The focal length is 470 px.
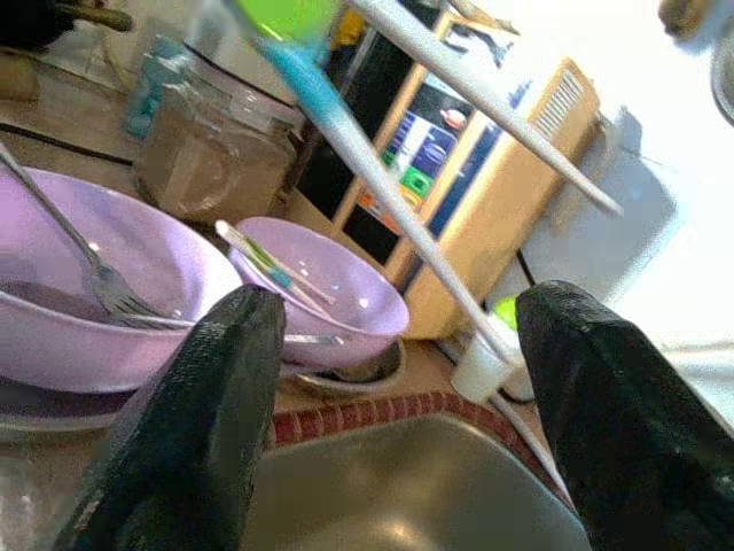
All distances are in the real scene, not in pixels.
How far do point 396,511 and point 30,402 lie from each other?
0.330m

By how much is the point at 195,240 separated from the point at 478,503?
321mm

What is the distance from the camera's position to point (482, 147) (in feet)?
1.212

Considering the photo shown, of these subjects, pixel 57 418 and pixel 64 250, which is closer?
pixel 57 418

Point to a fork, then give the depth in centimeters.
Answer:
[104, 287], 24.6 centimeters

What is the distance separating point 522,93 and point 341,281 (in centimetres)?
20.6

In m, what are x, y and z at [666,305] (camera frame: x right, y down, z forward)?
(0.271, 0.032, 0.414)

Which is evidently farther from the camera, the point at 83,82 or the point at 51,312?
the point at 83,82

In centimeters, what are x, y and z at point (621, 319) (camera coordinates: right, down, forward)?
(4.1, 0.8, 7.4)

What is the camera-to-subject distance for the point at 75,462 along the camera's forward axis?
0.614ft

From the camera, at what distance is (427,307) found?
41.3 cm

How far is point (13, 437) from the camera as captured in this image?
172 mm

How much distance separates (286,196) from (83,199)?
267 mm

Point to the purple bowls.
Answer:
[309,287]

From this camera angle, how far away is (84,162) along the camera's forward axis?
0.452m

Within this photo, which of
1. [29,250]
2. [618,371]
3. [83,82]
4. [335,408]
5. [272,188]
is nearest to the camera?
[618,371]

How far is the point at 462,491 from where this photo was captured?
15.92 inches

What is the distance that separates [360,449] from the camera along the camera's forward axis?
34.3cm

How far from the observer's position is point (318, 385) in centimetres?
28.2
